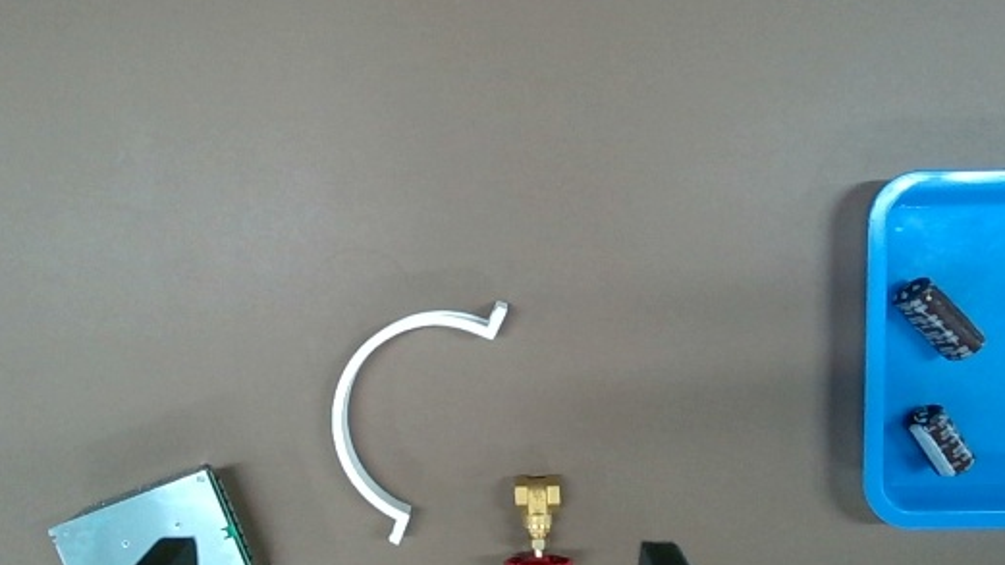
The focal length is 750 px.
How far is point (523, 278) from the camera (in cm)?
57.3
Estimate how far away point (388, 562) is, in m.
0.590
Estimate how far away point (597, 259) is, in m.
0.571
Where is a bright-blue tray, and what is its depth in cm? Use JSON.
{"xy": [1002, 500], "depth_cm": 56.1}
